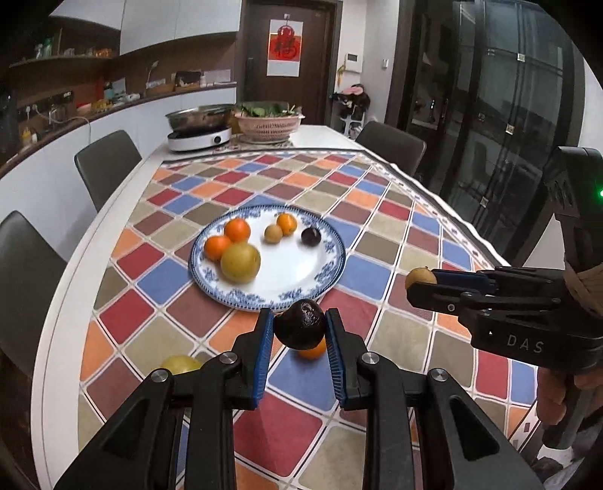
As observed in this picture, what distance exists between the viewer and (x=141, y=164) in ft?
2.078

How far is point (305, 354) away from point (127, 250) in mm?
330

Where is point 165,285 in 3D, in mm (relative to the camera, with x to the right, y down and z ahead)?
(-179, 40, 272)

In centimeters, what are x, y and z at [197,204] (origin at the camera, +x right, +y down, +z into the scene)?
(-20.3, -10.3, 42.6)

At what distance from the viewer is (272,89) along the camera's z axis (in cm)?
189.9

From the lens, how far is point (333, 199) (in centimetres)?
47.1

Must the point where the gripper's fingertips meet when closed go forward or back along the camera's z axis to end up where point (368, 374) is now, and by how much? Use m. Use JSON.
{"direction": "back", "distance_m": 0.058}

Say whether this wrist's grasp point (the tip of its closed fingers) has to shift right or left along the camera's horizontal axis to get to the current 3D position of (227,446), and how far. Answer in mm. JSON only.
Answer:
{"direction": "left", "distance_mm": 19}

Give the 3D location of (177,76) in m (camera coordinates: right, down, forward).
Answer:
(-1.063, -1.573, 1.355)

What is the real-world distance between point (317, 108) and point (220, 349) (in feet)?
8.494

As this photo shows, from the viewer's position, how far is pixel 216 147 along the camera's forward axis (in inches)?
28.94

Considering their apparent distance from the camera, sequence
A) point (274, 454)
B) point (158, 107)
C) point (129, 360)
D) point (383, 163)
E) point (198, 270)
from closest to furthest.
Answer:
point (274, 454) < point (129, 360) < point (198, 270) < point (383, 163) < point (158, 107)

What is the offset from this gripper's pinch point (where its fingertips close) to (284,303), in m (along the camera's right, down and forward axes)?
(-0.016, 0.018, 0.124)

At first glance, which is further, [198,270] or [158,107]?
[158,107]

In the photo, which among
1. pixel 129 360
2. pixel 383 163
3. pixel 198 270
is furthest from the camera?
pixel 383 163

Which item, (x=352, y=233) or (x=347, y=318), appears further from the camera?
(x=352, y=233)

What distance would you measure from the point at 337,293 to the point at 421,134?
2.245 meters

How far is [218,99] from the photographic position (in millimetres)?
1483

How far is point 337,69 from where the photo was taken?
1.741m

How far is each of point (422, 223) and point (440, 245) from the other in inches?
2.79

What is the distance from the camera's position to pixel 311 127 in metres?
1.069

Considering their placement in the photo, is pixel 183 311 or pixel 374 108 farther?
pixel 374 108

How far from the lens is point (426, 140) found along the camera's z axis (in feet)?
5.981

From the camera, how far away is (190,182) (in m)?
0.507

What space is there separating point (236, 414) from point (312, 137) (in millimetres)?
978

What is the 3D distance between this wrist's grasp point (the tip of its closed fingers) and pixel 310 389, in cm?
11.3

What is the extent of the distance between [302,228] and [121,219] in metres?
0.382
